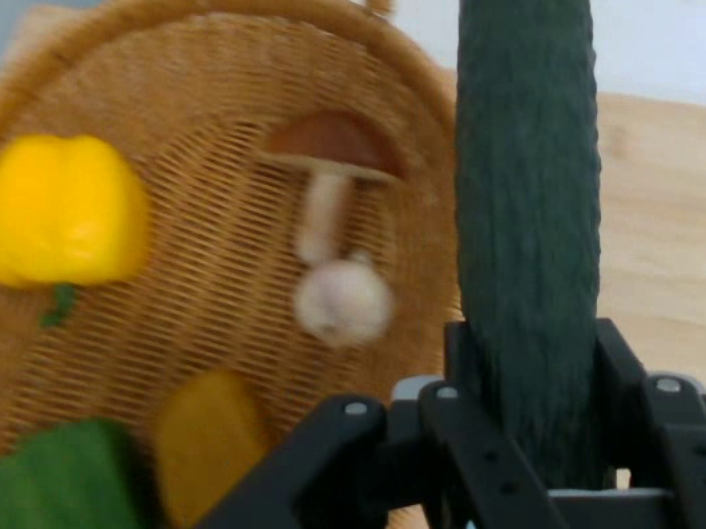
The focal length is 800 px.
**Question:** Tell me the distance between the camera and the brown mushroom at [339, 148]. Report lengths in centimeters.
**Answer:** 40.4 cm

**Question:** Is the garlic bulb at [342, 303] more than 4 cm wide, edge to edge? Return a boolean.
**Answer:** true

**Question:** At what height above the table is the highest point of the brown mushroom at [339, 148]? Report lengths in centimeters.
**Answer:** 6.2 cm

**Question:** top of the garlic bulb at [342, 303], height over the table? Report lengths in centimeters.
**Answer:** 4.2 cm

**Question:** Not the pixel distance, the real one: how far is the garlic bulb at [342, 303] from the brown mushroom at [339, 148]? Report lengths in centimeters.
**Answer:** 7.8 cm

